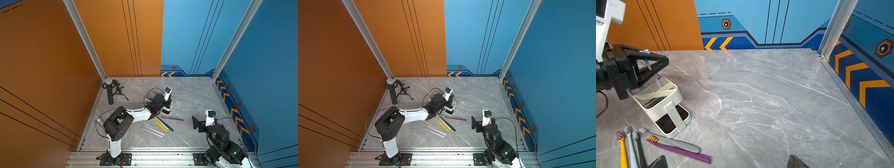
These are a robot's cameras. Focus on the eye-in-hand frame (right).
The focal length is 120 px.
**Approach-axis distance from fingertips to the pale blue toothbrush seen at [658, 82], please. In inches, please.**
Still 8.5 inches.

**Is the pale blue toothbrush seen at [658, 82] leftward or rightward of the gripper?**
Left, that's it.

